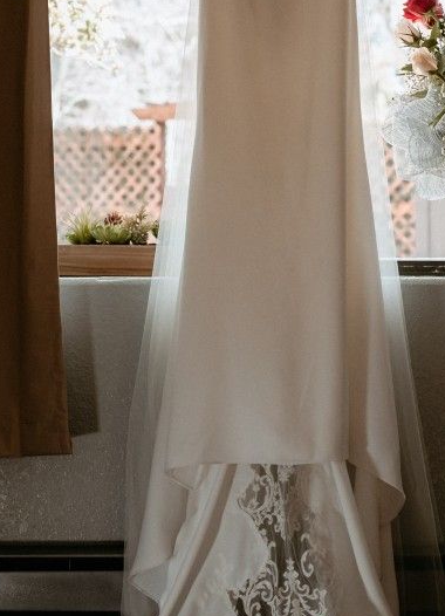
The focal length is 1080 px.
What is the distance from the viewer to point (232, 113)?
2.15 meters

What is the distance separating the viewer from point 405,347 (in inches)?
89.7

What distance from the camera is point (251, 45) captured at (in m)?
2.16

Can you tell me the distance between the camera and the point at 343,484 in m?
2.13

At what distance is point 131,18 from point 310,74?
1002mm

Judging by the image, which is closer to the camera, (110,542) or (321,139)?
(321,139)

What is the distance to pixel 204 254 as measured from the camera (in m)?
2.15

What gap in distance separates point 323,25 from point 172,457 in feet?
2.98

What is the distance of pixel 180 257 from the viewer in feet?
7.36

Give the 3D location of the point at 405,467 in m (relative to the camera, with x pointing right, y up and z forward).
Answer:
(0.39, -0.34, 2.29)

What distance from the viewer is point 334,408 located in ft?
6.86

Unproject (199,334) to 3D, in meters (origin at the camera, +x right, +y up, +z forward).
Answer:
(-0.04, -0.05, 2.15)

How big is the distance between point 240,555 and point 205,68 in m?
0.97

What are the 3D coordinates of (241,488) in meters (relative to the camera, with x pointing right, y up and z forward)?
(0.04, -0.36, 2.16)

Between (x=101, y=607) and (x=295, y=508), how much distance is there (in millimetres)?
619

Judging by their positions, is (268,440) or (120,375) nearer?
(268,440)

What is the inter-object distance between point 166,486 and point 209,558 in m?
0.17

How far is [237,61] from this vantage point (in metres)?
2.16

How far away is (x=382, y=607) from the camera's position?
2102 millimetres

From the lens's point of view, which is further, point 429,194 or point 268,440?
point 429,194

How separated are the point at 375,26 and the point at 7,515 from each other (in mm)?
1602
